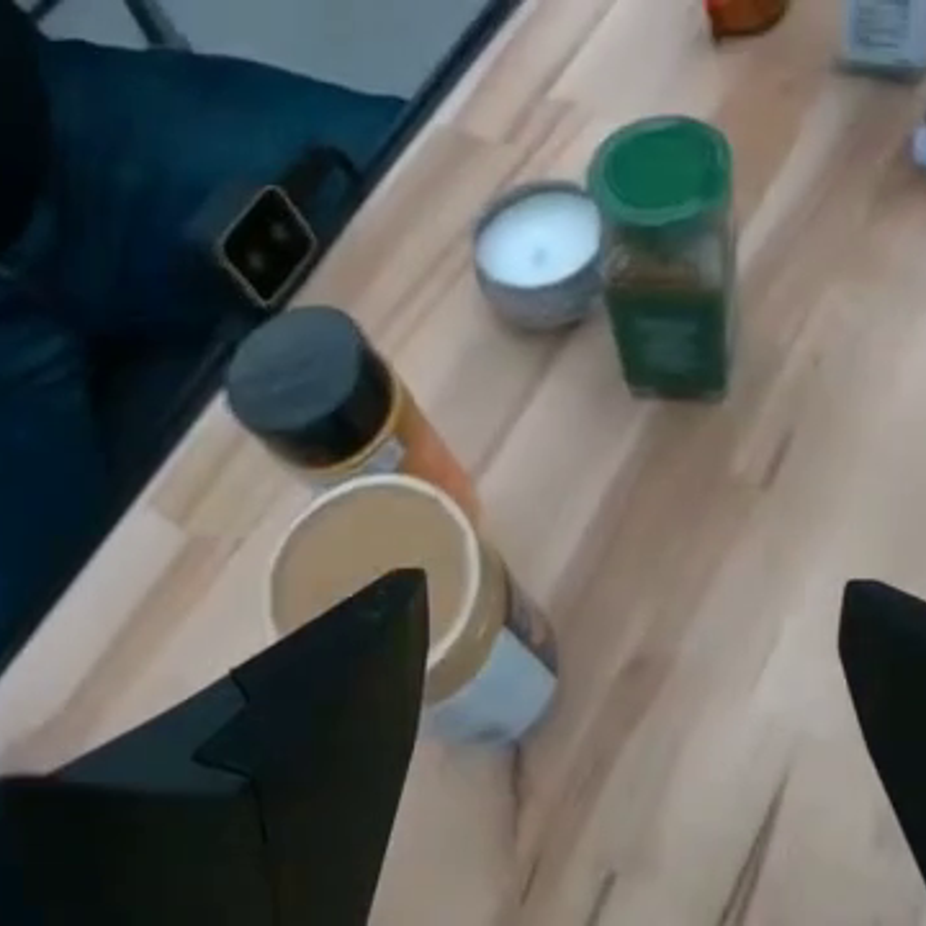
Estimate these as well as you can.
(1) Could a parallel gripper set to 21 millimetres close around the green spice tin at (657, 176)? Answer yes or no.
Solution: no
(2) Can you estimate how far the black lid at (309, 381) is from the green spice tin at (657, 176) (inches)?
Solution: 4.7
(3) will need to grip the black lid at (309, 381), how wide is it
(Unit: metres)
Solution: 0.048
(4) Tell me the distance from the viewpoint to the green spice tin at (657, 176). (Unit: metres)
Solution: 0.252
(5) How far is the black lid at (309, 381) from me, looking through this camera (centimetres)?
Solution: 23.8
